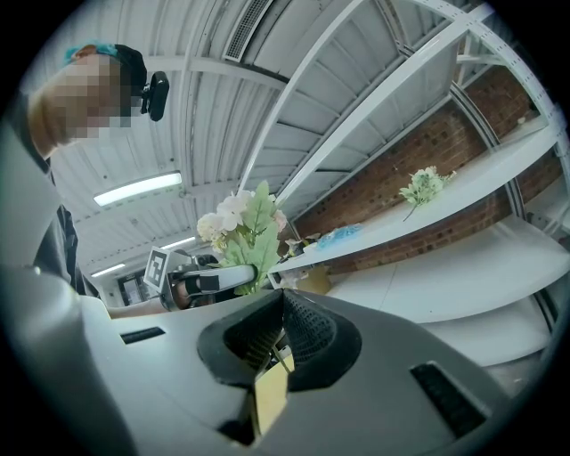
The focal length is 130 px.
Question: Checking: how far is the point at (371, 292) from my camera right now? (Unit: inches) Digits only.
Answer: 29.1

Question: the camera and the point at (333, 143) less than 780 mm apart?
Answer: Yes.

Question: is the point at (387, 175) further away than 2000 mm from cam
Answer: No.

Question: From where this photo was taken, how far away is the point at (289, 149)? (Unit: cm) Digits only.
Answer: 106.9

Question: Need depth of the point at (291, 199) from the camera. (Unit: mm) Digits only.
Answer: 957

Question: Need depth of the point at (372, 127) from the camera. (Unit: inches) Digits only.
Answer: 19.4

